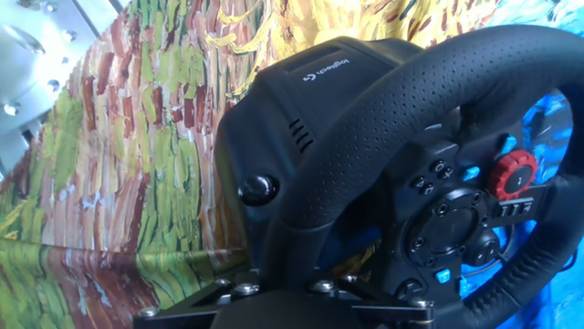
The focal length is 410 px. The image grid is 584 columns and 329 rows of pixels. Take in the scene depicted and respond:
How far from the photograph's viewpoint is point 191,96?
466 millimetres

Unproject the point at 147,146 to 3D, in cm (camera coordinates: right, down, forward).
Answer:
(-16.0, -1.5, 44.9)

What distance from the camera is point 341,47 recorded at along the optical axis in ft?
1.268

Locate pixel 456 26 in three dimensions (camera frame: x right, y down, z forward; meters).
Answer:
(0.199, -0.163, 0.509)

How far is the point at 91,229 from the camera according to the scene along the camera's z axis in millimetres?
425

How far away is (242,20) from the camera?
1.626ft

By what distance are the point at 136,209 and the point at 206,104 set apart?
0.136 m

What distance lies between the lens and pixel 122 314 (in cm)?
40.0

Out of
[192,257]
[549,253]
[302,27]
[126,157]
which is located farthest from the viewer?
[302,27]

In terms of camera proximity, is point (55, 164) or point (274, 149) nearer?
point (274, 149)

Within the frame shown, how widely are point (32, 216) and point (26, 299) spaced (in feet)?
0.269

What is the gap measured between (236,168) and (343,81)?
11.6 centimetres

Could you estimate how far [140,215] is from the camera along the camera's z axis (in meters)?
0.432

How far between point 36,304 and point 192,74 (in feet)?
0.925

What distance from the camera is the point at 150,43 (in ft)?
1.579

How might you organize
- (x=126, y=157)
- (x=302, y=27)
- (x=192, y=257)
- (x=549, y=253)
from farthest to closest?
(x=302, y=27), (x=126, y=157), (x=192, y=257), (x=549, y=253)

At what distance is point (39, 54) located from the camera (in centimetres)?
43.8

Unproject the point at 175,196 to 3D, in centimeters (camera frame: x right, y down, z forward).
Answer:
(-12.6, 3.8, 43.8)

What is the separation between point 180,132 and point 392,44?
0.792ft

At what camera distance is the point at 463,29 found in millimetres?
509

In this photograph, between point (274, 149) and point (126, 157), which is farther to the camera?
point (126, 157)

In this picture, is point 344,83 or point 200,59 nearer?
point 344,83

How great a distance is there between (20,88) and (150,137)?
0.141 m
